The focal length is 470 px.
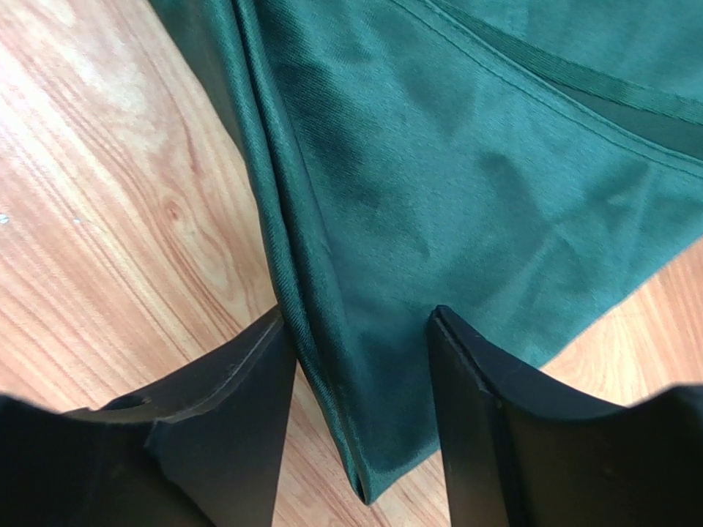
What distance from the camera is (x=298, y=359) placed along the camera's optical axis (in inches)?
5.75

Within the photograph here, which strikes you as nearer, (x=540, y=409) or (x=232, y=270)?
(x=540, y=409)

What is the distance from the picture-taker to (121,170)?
132mm

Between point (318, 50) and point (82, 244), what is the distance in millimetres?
86

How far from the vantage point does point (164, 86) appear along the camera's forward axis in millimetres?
131

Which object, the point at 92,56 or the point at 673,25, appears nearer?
the point at 92,56

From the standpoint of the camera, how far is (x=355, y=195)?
0.491ft

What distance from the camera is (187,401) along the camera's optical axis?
7.6cm

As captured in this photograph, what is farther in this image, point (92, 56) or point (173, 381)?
point (92, 56)

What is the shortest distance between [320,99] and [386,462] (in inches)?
4.66

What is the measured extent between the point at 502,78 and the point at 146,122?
0.381 ft

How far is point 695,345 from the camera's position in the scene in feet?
0.736

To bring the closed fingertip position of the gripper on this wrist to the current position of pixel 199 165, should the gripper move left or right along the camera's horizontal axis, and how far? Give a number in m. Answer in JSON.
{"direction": "left", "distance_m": 0.047}

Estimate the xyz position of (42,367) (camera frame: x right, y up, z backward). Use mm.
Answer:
(-87, -29, -134)

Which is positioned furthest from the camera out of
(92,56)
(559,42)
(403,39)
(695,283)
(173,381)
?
(695,283)

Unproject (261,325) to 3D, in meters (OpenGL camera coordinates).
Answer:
(-0.023, -0.016, -0.123)

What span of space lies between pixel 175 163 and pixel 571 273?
0.486 ft

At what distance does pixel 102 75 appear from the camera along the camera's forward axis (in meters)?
0.126

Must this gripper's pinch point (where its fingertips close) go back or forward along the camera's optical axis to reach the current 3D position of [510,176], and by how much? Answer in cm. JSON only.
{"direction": "forward", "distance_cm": 1.9}

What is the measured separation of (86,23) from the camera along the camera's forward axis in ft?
0.403

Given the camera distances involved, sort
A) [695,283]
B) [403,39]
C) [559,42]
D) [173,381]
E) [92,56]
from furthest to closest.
[695,283], [559,42], [403,39], [92,56], [173,381]

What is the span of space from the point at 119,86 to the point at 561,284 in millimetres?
164

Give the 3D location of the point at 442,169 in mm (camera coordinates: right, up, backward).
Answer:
(31, 32, -158)

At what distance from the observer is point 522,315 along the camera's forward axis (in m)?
0.178

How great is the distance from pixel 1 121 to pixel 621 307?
230 mm

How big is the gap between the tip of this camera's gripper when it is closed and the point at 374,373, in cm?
2.0

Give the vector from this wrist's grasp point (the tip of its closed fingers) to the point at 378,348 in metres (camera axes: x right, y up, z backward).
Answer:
(0.006, -0.011, -0.004)
